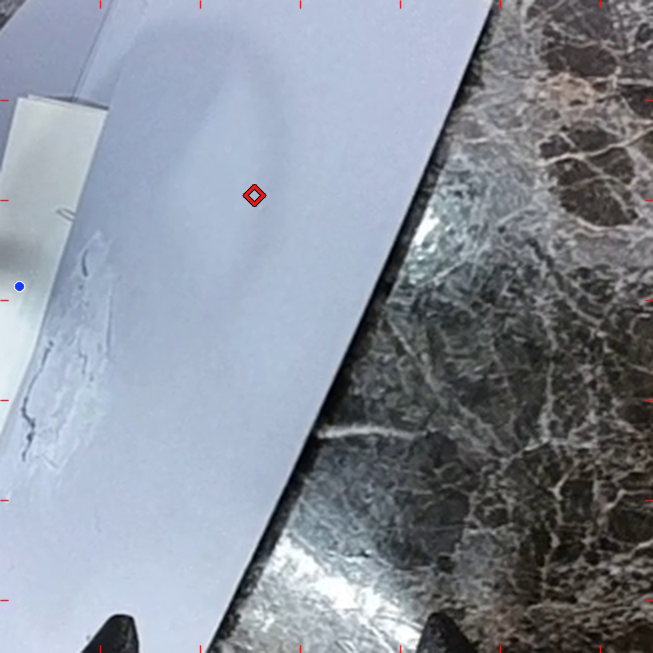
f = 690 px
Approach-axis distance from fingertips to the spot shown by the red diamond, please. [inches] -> 3.0 in
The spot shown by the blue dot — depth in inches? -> 7.4 in
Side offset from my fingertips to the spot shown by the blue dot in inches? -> Left: 2.9 in
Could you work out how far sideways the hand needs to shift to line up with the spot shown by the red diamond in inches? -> Left: 0.2 in
